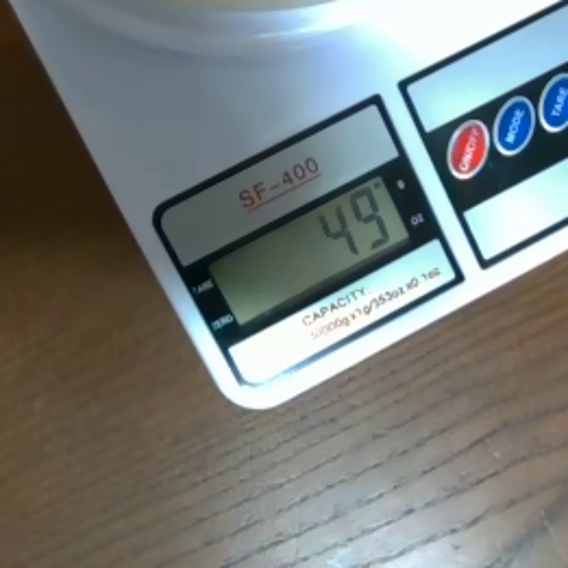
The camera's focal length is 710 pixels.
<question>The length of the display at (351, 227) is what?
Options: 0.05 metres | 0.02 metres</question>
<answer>0.05 metres</answer>
